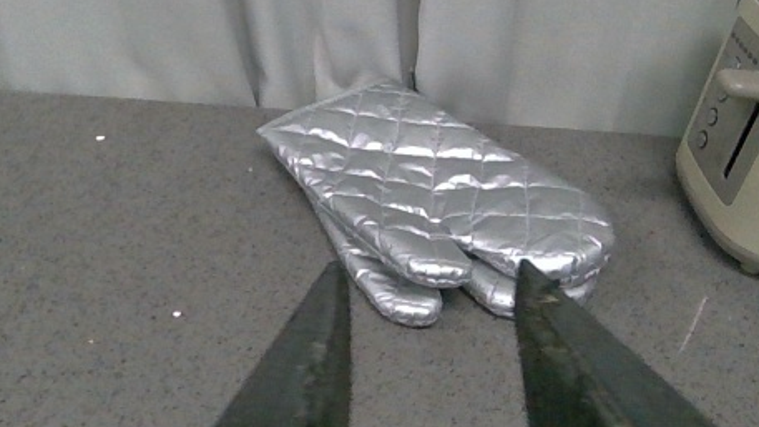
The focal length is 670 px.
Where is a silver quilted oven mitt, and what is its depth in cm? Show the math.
Pixel: (419, 191)
Endpoints: (287, 115), (587, 293)
Size in pixels = sqrt((587 - 287)^2 + (293 - 115)^2) = 349 px
True size: about 27.1 cm
Depth = focal length * true size / size in pixels = 670 * 27.1 / 349 = 52.0 cm
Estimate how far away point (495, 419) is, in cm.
37.8
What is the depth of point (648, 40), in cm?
57.0
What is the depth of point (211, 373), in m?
0.395
